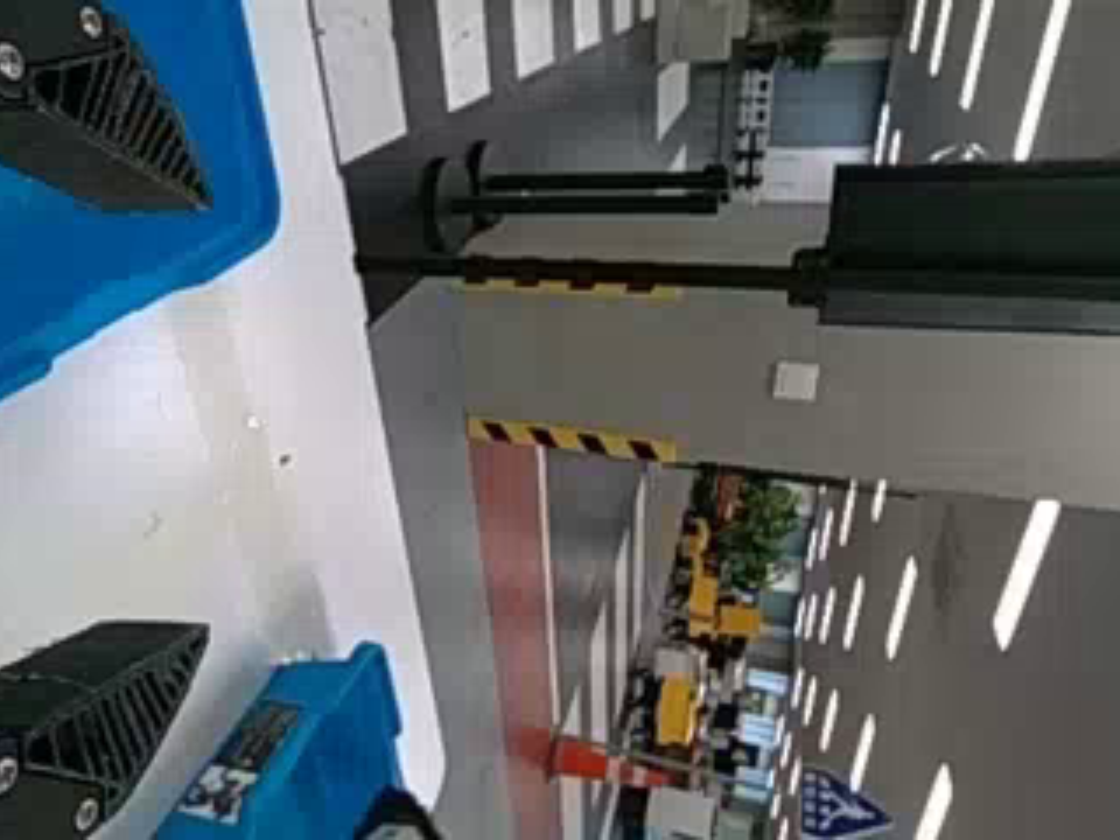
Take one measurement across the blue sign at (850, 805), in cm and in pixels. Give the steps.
Real span ≈ 40.6 cm
Edge pixels: (803, 805), (880, 805)
Span in the image = 880 - 803 = 77 px
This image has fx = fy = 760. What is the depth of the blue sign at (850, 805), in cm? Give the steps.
Distance = focal length × real span / span in the image = 760 × 40.6 / 77 = 400.7 cm
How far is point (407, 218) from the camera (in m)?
2.331
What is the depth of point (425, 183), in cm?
242.3
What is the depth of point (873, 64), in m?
10.637
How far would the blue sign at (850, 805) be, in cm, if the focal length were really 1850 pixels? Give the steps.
Distance = focal length × real span / span in the image = 1850 × 40.6 / 77 = 975.5 cm
